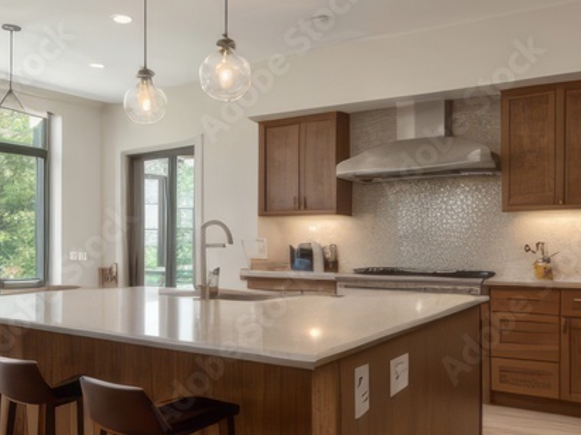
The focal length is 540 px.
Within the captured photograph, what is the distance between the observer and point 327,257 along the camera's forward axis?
16.7 ft

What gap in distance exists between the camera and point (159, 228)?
667 cm

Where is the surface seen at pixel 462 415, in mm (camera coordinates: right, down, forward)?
(805, 918, 2343)

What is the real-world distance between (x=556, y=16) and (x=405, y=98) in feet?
4.18

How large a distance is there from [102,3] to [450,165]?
2749 mm

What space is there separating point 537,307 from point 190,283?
4170 millimetres

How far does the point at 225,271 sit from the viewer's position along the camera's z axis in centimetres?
579

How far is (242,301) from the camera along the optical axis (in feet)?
8.86

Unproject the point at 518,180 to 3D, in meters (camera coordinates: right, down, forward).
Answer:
(1.73, -0.28, 3.87)

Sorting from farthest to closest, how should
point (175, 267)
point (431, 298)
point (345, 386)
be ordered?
1. point (175, 267)
2. point (431, 298)
3. point (345, 386)

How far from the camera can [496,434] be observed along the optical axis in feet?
10.5

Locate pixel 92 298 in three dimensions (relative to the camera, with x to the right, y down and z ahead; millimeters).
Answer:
(-976, 426, 2902)

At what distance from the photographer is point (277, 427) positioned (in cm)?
180

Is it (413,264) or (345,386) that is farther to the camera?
(413,264)

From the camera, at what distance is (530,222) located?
4.02 m

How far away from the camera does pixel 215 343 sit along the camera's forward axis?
4.94 feet

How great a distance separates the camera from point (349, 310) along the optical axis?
217 cm

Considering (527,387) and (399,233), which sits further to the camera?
(399,233)

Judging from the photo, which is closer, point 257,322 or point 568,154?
point 257,322

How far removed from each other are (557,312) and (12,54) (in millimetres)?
5047

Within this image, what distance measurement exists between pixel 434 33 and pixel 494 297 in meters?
2.15

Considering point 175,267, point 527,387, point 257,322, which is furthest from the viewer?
point 175,267

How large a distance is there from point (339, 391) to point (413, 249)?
337cm
